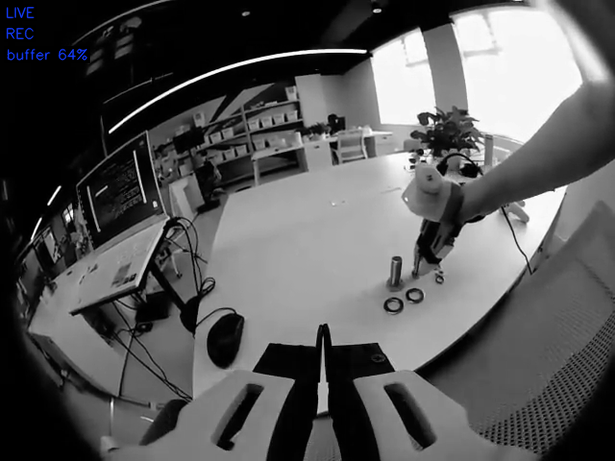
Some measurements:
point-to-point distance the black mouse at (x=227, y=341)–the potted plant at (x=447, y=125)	47.3in.
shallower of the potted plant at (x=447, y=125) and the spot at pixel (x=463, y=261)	The spot at pixel (x=463, y=261).
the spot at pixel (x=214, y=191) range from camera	162.8in.
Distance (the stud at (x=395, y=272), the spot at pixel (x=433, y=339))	5.5in.
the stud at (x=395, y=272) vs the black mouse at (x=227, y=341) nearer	The black mouse.
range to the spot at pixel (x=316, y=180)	41.1in.
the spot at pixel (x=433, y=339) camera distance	9.8in.
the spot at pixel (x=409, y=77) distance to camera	100.3in.
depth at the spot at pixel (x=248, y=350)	11.4in.
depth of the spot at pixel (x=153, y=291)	65.1in.
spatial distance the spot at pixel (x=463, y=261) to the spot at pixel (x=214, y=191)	187.3in.
